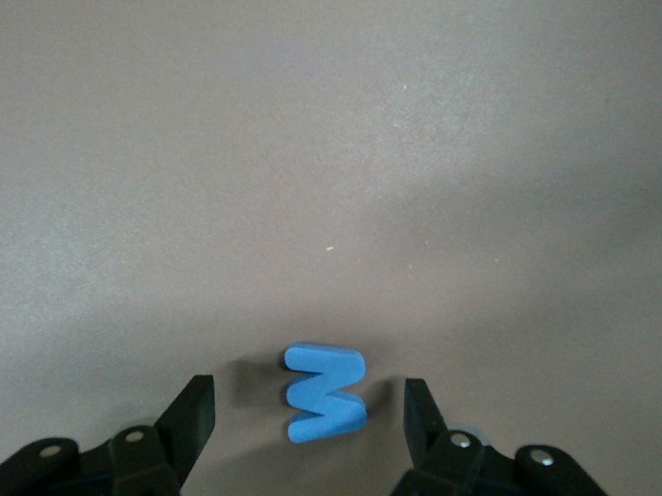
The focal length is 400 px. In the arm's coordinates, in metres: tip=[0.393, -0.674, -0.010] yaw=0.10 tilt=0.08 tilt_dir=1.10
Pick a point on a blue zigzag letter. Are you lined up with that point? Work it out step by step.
Blue zigzag letter: at (334, 412)
Spot straight below the gripper: (309, 403)
Offset right in the image ≈ 0.011 m
Offset up in the image ≈ -0.001 m
Image right, in the arm's axes = (cos(yaw), sin(yaw)) = (cos(0.10), sin(0.10)) = (0.995, 0.100)
Image up, in the arm's axes = (-sin(yaw), cos(yaw)) = (-0.100, 0.995)
Move = offset right × image right + offset up × image up = 0.011 × (0.995, 0.100) + (-0.001) × (-0.100, 0.995) = (0.011, 0.000) m
Goal = tip + move = (0.393, -0.674) + (0.011, 0.000) = (0.404, -0.674) m
Distance to move = √(0.011² + 0.000²) = 0.011 m
Lined up (within 0.02 m)? 0.011 < 0.02, so yes
